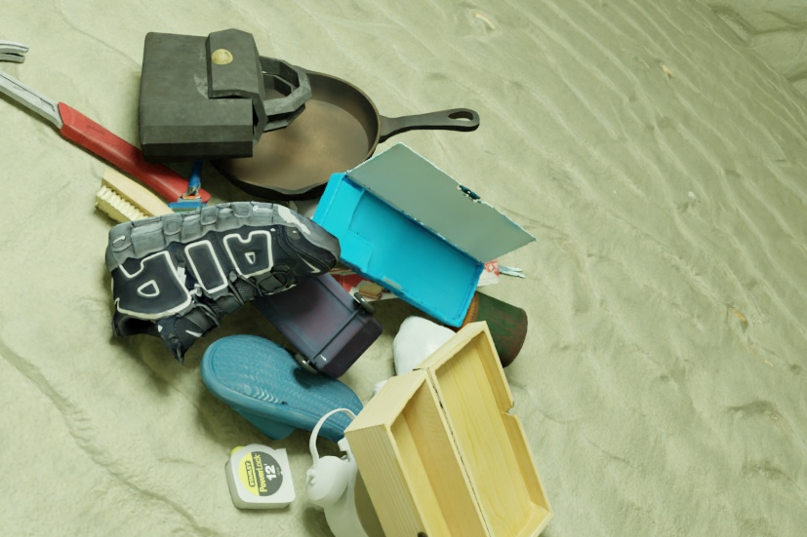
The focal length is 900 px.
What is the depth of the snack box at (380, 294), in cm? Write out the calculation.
Edges: (338, 283), (502, 274)
Real span across the line of sight ≈ 21.0 cm
Span in pixels = √((502 − 338)² + (283 − 274)²) = 164 px
Distance = focal length × real span / span in pixels = 900 × 21.0 / 164 = 115.2 cm
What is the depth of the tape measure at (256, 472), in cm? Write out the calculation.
Edges: (226, 476), (292, 476)
Real span across the line of sight ≈ 6.6 cm
Span in pixels = 292 − 226 = 66 px
Distance = focal length × real span / span in pixels = 900 × 6.6 / 66 = 90.0 cm
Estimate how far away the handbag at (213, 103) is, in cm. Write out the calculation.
Edges: (138, 95), (311, 95)
Real span across the line of sight ≈ 20.8 cm
Span in pixels = 311 − 138 = 173 px
Distance = focal length × real span / span in pixels = 900 × 20.8 / 173 = 108.2 cm
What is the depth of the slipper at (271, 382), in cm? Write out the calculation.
Edges: (205, 349), (344, 432)
Real span across the line of sight ≈ 17.0 cm
Span in pixels = √((344 − 205)² + (432 − 349)²) = 162 px
Distance = focal length × real span / span in pixels = 900 × 17.0 / 162 = 94.4 cm
